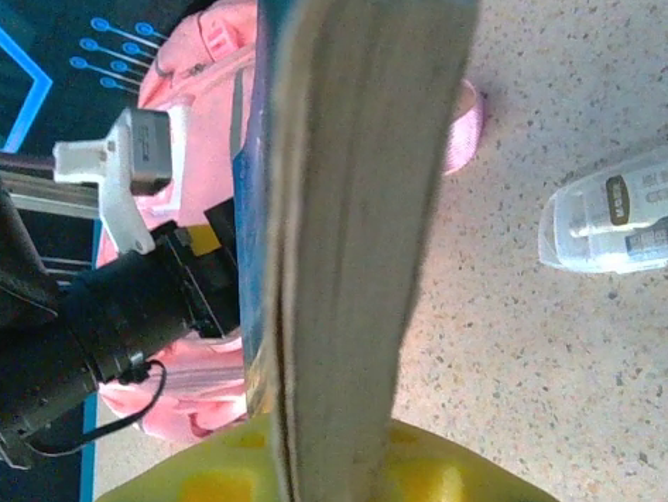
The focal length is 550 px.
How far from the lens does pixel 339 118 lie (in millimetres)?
50

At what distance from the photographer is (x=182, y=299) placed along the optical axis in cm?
29.2

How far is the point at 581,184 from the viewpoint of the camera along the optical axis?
25.5 cm

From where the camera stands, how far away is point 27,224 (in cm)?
84.8

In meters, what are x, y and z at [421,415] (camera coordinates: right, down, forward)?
(0.050, 0.095, 0.324)

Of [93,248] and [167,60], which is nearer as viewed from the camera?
[167,60]

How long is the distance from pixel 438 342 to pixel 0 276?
0.225 metres

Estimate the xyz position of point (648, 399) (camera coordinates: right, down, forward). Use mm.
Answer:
(130, 61, 233)

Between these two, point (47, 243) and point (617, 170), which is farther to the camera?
point (47, 243)

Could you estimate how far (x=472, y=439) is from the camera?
0.968 ft

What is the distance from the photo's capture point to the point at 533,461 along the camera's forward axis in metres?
0.268

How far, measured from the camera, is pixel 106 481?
70.0 centimetres

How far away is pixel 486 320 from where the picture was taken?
298mm

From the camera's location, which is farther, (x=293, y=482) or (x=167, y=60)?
(x=167, y=60)

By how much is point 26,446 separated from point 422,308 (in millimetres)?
219

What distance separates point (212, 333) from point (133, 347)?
0.134 feet
